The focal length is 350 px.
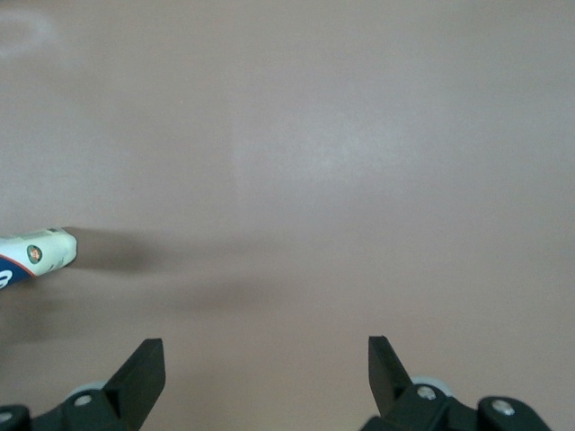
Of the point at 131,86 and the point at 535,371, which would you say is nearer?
the point at 131,86

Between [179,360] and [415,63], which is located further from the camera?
[179,360]

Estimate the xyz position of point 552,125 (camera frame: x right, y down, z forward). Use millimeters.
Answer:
(480, -167, 628)

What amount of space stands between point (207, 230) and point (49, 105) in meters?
0.36

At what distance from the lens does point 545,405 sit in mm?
679

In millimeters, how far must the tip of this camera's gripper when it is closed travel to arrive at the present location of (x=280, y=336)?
523

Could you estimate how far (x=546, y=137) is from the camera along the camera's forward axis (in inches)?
24.81

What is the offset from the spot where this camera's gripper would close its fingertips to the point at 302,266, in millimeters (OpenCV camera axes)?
(34, 32, 484)

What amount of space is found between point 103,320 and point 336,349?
0.45 m

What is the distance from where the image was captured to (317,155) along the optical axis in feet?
2.06

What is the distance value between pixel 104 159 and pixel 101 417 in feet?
2.03

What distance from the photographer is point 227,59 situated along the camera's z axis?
612 mm

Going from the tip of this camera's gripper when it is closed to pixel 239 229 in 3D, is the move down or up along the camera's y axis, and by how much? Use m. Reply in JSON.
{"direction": "up", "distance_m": 0.037}

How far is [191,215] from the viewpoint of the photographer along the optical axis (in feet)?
2.09

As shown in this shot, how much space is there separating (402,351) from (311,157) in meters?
0.41

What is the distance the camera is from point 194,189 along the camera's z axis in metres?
0.63

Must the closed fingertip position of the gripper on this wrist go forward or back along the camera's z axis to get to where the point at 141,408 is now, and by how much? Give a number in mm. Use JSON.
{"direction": "back", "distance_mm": 36}

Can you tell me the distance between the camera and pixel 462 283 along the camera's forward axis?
65.4 cm

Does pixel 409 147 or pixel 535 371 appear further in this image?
pixel 535 371

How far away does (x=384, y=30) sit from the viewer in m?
0.61

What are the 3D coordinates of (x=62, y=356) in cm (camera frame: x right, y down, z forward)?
(-43.4, 26.6, 65.7)

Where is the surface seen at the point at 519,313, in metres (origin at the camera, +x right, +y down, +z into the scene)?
(0.442, 0.186, 0.661)

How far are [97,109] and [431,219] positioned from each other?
2.095 feet

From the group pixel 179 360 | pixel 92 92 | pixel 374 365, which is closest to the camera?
pixel 374 365

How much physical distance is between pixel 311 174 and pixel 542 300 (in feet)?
1.65

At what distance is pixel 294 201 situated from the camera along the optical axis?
2.087 ft

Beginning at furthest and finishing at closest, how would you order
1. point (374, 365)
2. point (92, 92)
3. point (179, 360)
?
point (179, 360)
point (92, 92)
point (374, 365)
